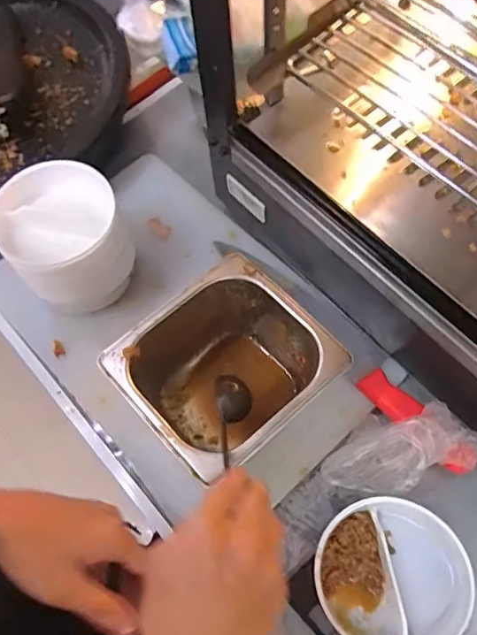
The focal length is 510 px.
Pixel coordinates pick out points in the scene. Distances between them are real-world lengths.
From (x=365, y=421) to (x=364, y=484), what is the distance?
7.1cm

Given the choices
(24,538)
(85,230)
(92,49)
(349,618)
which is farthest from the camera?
(92,49)

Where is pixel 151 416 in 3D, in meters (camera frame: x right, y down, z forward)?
(-0.075, 0.087, 0.429)

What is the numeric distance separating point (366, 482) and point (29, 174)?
46.7 cm

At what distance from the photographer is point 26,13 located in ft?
2.468

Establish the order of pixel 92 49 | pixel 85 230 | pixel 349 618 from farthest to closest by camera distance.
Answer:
pixel 92 49
pixel 85 230
pixel 349 618

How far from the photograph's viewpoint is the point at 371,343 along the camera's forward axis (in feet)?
1.835

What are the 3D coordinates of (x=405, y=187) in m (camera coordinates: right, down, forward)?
(0.163, -0.122, 0.523)

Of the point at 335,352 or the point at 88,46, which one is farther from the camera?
the point at 88,46

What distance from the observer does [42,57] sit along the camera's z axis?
726 mm

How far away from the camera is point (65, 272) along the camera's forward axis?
521mm

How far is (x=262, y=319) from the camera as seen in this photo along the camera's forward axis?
519mm

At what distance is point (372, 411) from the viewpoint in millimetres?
528

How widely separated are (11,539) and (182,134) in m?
0.591

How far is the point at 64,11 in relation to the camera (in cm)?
73.6

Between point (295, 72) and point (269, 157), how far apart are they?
8.0 cm

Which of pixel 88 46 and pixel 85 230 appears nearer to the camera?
pixel 85 230

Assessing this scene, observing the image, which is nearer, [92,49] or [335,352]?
[335,352]

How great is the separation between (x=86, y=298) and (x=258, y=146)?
0.797 feet

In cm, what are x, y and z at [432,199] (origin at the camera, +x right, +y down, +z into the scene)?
(18.5, -10.8, 51.1)

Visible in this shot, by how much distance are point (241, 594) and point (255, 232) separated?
44.0cm

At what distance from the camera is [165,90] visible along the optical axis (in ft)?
2.472

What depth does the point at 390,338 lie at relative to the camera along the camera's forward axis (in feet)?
1.802
